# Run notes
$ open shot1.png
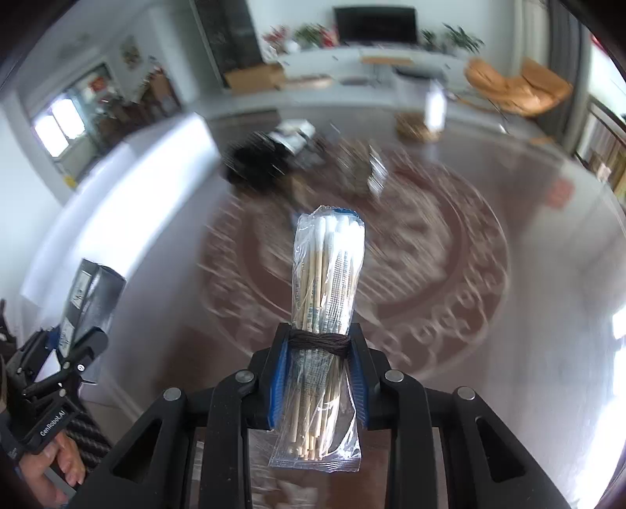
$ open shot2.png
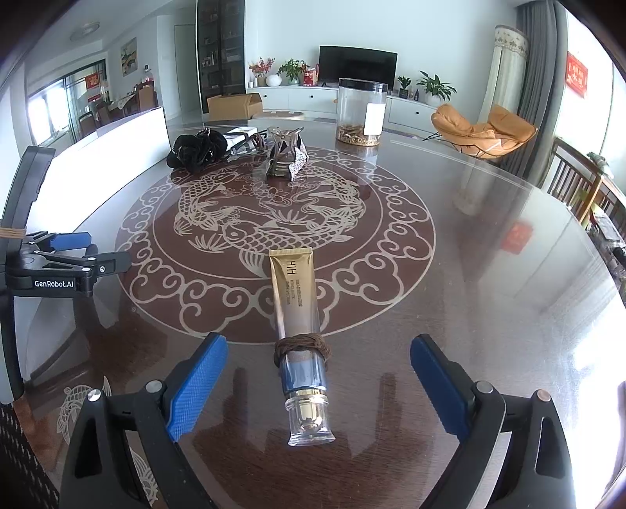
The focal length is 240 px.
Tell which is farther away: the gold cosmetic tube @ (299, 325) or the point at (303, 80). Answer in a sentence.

Comparing how far the gold cosmetic tube @ (299, 325) and the point at (303, 80) are from the camera, the farther is the point at (303, 80).

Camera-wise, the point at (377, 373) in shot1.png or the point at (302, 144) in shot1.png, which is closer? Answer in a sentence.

Of the point at (377, 373) in shot1.png and the point at (302, 144) in shot1.png, the camera is closer to the point at (377, 373) in shot1.png.

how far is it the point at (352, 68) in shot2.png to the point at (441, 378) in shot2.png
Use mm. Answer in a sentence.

The vector from the point at (352, 68) in shot2.png to the point at (441, 378) in shot2.png has a length of 3038 mm.

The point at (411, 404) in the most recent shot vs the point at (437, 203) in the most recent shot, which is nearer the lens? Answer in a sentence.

The nearer to the camera, of the point at (411, 404) in the most recent shot and the point at (437, 203) in the most recent shot, is the point at (411, 404) in the most recent shot.

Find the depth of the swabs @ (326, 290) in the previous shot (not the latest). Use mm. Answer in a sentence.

The distance from the camera to the swabs @ (326, 290) in the previous shot (not the latest) is 106 mm.

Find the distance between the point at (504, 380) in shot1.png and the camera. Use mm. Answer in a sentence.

The z-distance from the camera to the point at (504, 380) in shot1.png is 140 mm.

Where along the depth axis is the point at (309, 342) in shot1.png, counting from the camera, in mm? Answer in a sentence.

From the lens, the point at (309, 342) in shot1.png is about 97 mm away.

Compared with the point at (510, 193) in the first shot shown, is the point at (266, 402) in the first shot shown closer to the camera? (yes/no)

Yes.

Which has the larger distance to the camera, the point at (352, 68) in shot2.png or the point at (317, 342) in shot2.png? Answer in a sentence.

Measured from the camera, the farther of the point at (352, 68) in shot2.png and the point at (317, 342) in shot2.png is the point at (352, 68) in shot2.png.

